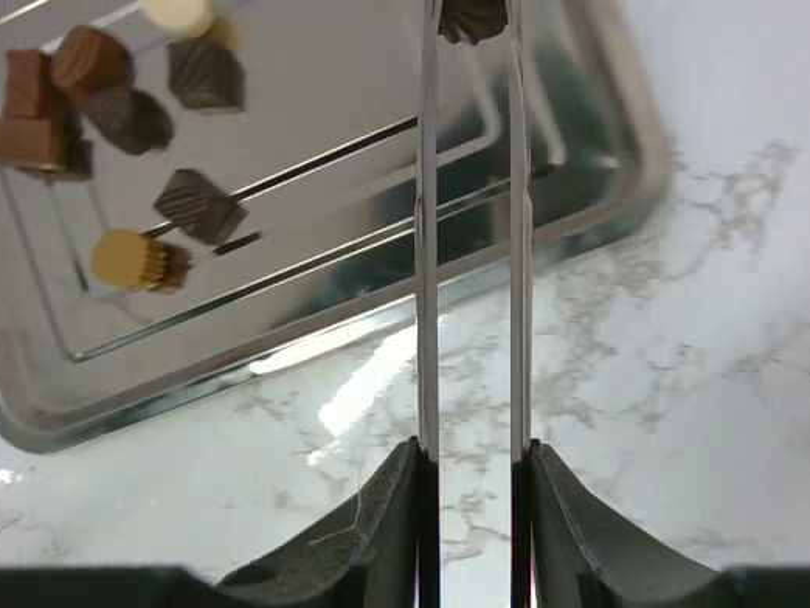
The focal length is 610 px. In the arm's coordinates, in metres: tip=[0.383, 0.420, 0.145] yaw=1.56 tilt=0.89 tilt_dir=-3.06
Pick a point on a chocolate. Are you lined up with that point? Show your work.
Chocolate: at (204, 70)
Where the gripper would land if lowered vertically: (510, 423)
Offset right in the image ≈ -0.137 m
Offset up in the image ≈ 0.162 m
Image right, in the arm's axes = (cos(yaw), sin(yaw)) = (cos(1.56), sin(1.56)) = (0.011, 1.000)
Image up, in the arm's axes = (-sin(yaw), cos(yaw)) = (-1.000, 0.011)
Move = offset right × image right + offset up × image up = -0.137 × (0.011, 1.000) + 0.162 × (-1.000, 0.011) = (-0.164, -0.135) m
Target = tip + move = (0.383, 0.420) + (-0.164, -0.135) = (0.219, 0.285) m
Distance to move = √((-0.164)² + (-0.135)²) = 0.212 m
Lined up (within 0.02 m)? 0.212 ≥ 0.02, so no
